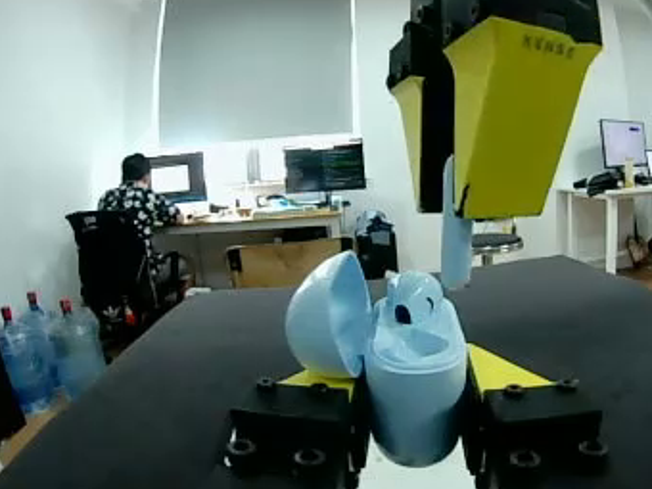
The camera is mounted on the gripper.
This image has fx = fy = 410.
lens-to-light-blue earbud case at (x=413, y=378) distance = 0.09 m
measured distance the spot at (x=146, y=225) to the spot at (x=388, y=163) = 1.68 m
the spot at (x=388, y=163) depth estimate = 2.79 m
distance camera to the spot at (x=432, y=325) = 0.10 m
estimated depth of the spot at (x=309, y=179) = 2.70 m
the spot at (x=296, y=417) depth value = 0.08 m
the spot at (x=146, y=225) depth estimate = 2.04 m
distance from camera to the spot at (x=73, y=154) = 2.21 m
